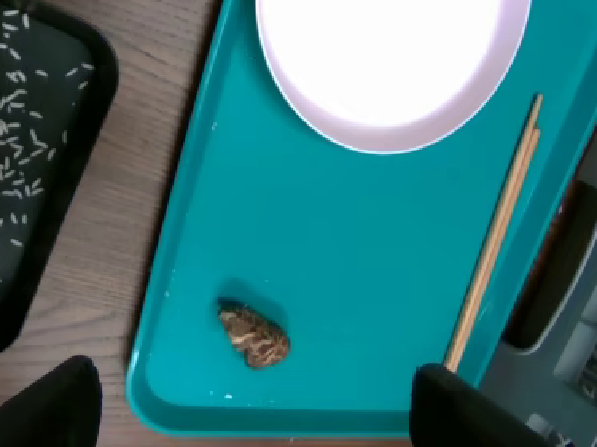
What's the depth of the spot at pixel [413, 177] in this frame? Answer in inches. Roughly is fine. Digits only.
15
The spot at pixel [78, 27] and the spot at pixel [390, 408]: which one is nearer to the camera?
spot at pixel [78, 27]
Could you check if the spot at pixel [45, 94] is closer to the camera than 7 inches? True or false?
false
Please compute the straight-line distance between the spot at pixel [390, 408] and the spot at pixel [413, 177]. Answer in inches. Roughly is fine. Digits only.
8
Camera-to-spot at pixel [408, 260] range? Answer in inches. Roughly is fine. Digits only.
16
